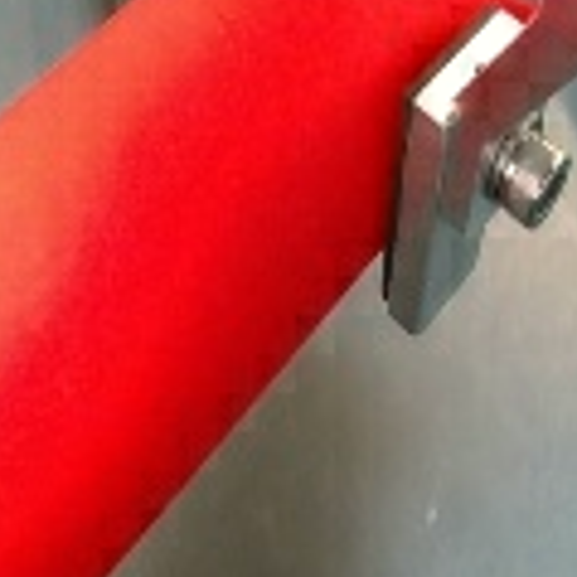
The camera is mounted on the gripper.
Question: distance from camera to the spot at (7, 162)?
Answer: The camera is 0.113 m from the spot at (7, 162).

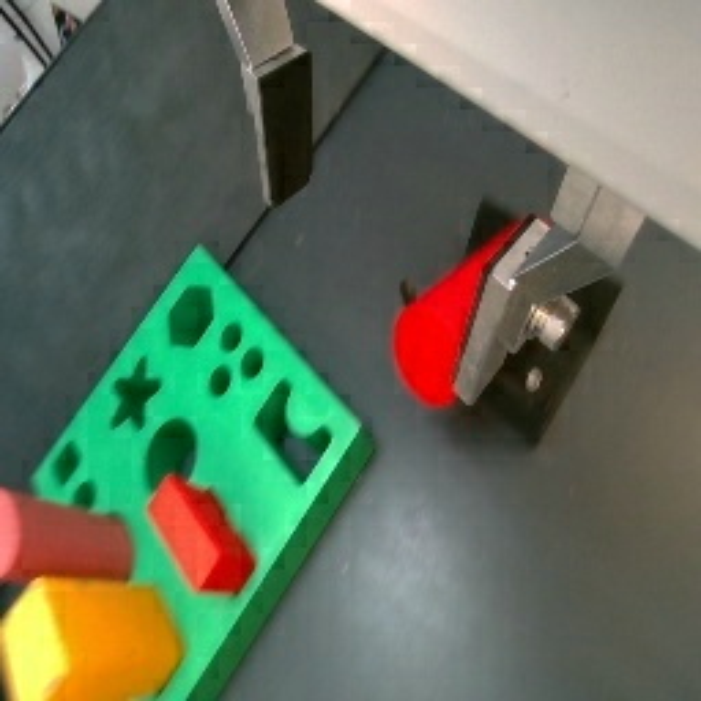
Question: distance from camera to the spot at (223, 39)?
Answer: The camera is 0.438 m from the spot at (223, 39).

